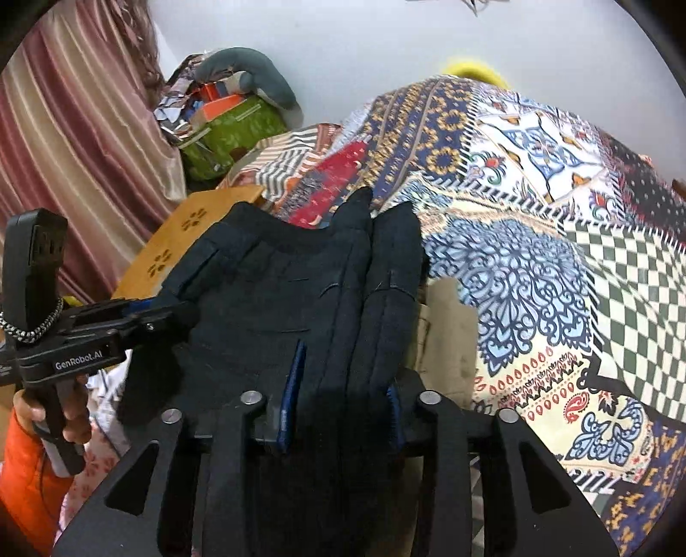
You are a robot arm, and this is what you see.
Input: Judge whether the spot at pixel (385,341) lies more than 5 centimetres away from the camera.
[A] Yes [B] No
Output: A
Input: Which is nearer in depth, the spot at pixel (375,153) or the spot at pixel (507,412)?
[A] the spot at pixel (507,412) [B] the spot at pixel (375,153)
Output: A
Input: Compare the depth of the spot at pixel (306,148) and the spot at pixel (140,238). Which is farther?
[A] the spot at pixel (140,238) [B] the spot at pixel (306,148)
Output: A
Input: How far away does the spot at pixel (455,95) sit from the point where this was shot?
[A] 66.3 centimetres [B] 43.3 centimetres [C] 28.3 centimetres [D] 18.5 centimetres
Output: C
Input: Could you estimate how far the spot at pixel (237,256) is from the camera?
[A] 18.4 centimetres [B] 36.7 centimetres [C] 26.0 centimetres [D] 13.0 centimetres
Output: A
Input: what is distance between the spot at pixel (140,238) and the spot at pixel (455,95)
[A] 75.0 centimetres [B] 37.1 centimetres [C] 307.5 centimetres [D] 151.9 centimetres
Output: D
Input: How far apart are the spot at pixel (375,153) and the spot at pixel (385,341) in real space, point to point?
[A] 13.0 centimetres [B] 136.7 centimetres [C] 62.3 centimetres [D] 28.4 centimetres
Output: D
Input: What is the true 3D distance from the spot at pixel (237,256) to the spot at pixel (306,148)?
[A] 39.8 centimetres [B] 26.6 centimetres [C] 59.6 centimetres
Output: C
